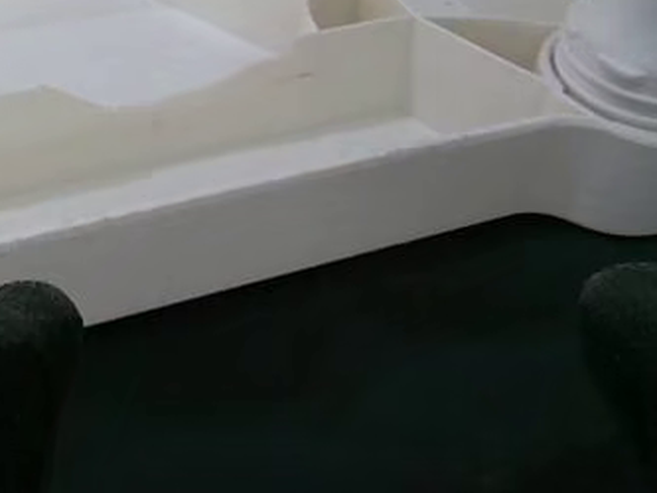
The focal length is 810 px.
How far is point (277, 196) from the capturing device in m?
0.18

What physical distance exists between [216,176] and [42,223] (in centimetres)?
4.7

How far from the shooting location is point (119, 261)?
0.565ft

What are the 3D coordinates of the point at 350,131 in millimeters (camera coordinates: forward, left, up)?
(232, -6, 33)

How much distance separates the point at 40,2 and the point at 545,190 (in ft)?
0.61

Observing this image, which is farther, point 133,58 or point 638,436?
point 133,58

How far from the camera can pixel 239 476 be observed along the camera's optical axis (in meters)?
0.17

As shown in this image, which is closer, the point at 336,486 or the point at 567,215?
the point at 336,486

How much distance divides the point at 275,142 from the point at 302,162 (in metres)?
0.01

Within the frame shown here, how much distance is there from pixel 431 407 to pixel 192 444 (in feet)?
0.17

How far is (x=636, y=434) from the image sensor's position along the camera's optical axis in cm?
8.9

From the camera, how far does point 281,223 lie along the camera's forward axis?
7.19 inches

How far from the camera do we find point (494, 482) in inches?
6.67

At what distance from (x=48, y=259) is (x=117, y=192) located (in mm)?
48

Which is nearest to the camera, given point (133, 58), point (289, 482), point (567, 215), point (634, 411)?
point (634, 411)

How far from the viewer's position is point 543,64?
0.671 ft

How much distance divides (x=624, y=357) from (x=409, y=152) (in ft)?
0.33

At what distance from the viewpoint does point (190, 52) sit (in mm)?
259

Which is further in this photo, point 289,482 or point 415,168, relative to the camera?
point 415,168

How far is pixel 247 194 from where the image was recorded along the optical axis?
17.3 centimetres

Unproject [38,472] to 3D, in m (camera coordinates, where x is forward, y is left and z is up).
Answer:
(0.087, 0.032, -0.025)

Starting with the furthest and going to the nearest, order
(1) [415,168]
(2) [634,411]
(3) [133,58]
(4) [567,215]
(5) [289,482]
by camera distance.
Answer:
(3) [133,58] > (4) [567,215] > (1) [415,168] > (5) [289,482] > (2) [634,411]

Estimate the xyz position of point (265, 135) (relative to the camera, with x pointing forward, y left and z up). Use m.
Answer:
(0.225, 0.018, 0.031)
